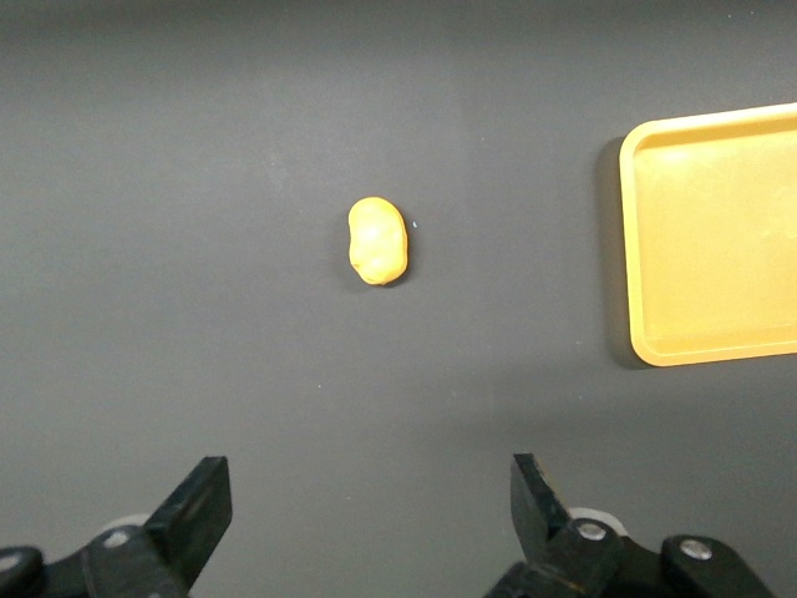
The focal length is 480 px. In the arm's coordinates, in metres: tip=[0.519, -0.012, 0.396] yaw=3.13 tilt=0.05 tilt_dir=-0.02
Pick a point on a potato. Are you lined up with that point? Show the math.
Potato: at (377, 249)
Spot straight below the gripper: (410, 328)
Offset right in the image ≈ -0.030 m
Offset up in the image ≈ 0.090 m
Image right, in the arm's axes = (cos(yaw), sin(yaw)) = (cos(3.13), sin(3.13)) = (-1.000, 0.012)
Image up, in the arm's axes = (-sin(yaw), cos(yaw)) = (-0.012, -1.000)
Move = offset right × image right + offset up × image up = -0.030 × (-1.000, 0.012) + 0.090 × (-0.012, -1.000) = (0.029, -0.090) m
New position = tip + move = (0.519, -0.012) + (0.029, -0.090) = (0.548, -0.102) m
Length of the move = √(0.029² + (-0.090)²) = 0.095 m
Lined up (within 0.02 m)? 0.095 ≥ 0.02, so no
